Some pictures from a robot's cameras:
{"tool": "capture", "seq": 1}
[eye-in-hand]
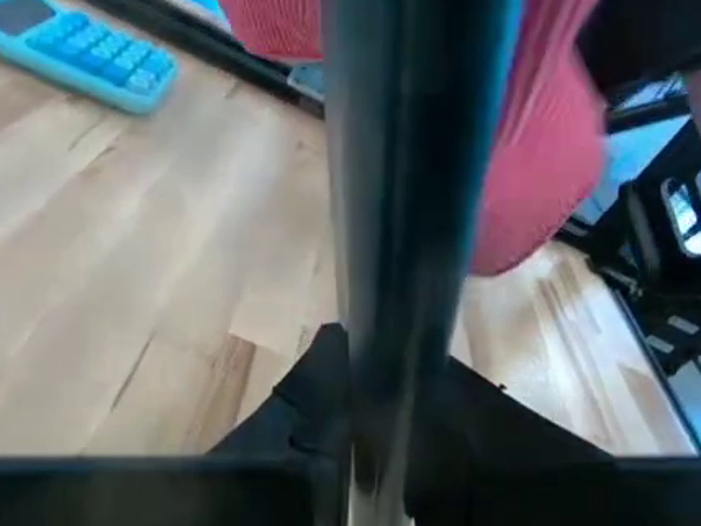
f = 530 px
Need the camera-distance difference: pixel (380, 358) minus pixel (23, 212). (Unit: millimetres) Depth difference is -222mm.
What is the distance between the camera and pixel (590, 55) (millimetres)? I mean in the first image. Looks like 127mm.
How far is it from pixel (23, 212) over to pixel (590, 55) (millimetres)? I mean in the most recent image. Somewhere around 305mm.
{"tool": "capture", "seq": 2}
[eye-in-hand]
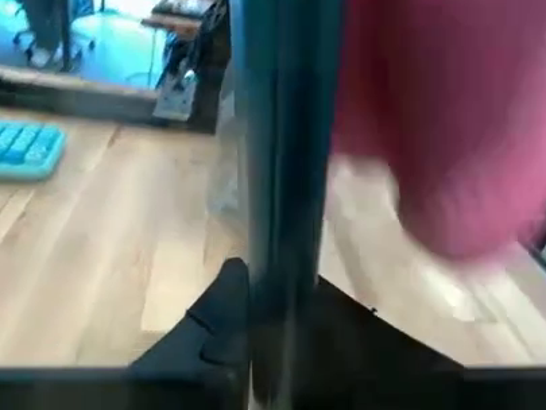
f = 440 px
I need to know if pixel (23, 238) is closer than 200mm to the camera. no
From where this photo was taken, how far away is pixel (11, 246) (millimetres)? Looks like 351mm.
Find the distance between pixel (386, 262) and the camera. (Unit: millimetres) 445mm.
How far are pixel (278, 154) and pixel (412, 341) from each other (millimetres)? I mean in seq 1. About 448mm, straight-line.
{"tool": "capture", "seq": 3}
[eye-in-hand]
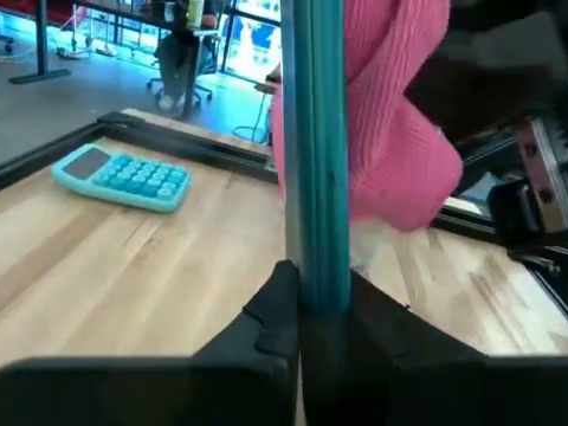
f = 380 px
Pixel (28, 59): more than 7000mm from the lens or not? no
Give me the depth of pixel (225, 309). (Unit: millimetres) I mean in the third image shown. I'd say 366mm.
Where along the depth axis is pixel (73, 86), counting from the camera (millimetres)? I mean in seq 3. Estimated at 3255mm.
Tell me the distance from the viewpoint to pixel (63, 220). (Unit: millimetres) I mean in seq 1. Depth: 311mm.
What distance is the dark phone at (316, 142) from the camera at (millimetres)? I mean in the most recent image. That's 83mm.
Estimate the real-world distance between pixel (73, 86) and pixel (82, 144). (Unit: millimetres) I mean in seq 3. approx 3221mm
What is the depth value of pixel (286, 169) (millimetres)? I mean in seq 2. The camera is 70mm from pixel (286, 169).
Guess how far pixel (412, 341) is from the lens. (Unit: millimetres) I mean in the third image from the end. Around 78mm.
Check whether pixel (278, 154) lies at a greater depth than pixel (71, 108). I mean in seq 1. yes
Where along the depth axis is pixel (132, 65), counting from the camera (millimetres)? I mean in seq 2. Maybe 3056mm.
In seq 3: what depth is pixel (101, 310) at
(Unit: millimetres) The camera is 326mm from pixel (101, 310).
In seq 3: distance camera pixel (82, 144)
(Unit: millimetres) Roughly 577mm.
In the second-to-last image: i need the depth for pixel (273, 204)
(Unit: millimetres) Depth: 74mm.
